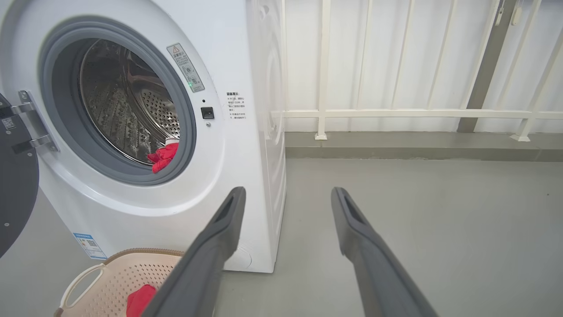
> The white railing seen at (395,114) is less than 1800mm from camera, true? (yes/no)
Yes
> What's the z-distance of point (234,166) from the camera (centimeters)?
41.6cm
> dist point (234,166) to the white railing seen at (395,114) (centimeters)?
101.9cm
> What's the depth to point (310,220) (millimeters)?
750mm
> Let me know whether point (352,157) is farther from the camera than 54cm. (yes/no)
Yes
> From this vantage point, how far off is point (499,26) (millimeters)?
939mm
